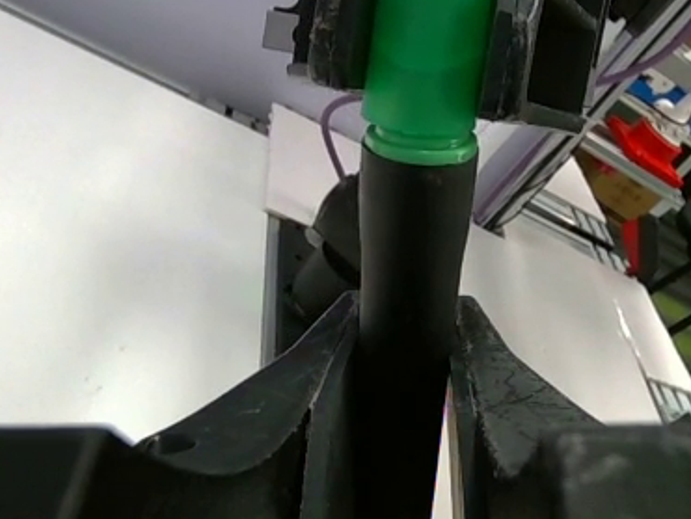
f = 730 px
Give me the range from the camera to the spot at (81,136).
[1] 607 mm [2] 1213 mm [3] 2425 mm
[1] 607 mm
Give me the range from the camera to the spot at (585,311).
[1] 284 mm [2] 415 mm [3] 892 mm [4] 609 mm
[3] 892 mm
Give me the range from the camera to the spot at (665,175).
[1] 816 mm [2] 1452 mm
[2] 1452 mm
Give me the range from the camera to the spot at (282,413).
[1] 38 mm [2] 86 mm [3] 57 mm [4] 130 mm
[2] 86 mm
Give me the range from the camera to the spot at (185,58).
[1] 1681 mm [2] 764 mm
[2] 764 mm
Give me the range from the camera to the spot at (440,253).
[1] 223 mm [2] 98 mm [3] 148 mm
[2] 98 mm
